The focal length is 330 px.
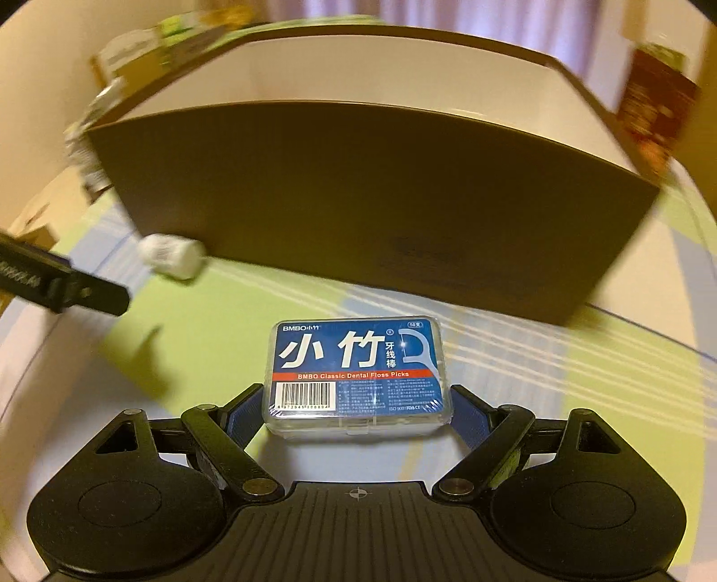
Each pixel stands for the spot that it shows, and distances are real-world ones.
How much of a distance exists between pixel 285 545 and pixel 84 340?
24.1 cm

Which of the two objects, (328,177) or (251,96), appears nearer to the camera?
(328,177)

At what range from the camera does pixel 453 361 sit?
0.179 metres

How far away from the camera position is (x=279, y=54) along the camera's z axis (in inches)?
11.32

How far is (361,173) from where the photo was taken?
0.456 ft

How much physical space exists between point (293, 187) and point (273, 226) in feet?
0.114

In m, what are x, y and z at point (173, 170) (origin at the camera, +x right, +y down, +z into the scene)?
(-0.106, -0.080, 0.160)

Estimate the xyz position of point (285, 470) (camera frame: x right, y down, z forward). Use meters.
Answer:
(-0.035, 0.078, 0.147)

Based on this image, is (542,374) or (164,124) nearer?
(164,124)

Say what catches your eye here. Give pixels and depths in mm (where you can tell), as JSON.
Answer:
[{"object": "bottle", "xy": [172, 257], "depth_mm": 196}, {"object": "brown container", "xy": [368, 188], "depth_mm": 146}, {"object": "clear dental floss pick box", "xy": [356, 369]}]

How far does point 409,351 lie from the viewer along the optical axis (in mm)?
135

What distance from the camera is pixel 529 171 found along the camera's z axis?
113 millimetres

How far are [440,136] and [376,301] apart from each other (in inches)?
4.31

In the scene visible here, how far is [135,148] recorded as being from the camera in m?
0.149

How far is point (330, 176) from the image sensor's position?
144 mm

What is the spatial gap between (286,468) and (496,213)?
15.4 cm

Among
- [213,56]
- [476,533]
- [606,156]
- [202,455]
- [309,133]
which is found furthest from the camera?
[213,56]

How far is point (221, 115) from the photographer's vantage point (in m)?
0.125
